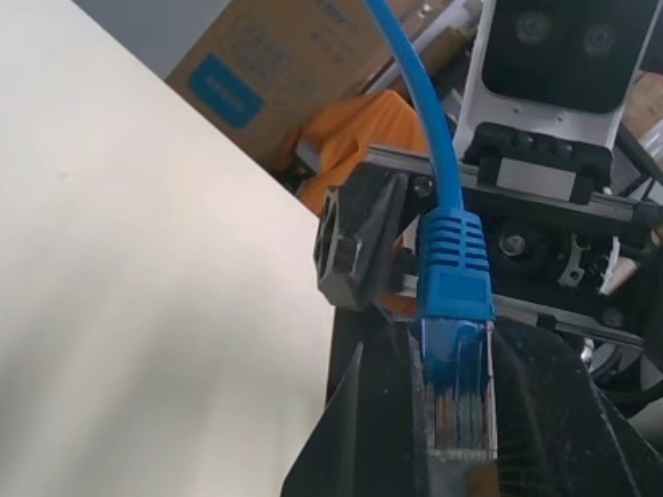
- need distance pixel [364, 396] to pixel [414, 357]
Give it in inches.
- 0.5 in.
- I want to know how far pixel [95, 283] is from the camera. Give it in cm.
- 32.5 cm.
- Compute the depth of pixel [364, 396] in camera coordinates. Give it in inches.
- 3.0 in.
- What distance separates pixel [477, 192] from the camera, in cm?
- 16.2 cm.
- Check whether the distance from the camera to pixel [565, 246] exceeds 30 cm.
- Nope.
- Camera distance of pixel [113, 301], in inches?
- 12.8 in.
